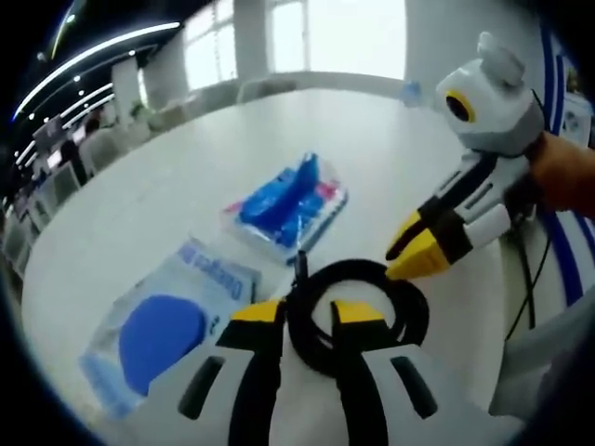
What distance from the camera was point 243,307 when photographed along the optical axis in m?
0.143

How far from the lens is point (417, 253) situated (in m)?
0.113

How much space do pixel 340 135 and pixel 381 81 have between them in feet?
5.863

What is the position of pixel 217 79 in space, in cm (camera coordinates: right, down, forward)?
(-150.6, -238.2, 249.7)

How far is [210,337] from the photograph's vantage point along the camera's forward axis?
0.121 meters

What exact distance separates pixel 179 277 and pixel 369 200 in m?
0.242

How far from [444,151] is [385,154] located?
21.9 centimetres

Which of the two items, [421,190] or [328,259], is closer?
[328,259]

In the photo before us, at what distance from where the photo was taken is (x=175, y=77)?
2.818 meters

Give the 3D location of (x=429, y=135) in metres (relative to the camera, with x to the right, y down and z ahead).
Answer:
(0.408, -0.276, 0.515)

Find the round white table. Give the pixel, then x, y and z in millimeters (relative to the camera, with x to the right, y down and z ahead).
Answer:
(214, 140), at (-252, -217, 476)

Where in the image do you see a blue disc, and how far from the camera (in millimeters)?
(163, 330), 114 millimeters

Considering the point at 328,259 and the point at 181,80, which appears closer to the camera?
the point at 328,259

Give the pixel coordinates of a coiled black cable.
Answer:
(363, 270)

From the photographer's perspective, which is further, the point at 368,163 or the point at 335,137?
the point at 335,137

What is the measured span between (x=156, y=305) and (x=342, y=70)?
2.386m

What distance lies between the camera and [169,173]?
0.348m

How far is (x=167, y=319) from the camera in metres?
0.123

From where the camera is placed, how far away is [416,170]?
0.320 meters

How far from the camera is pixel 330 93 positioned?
1216mm
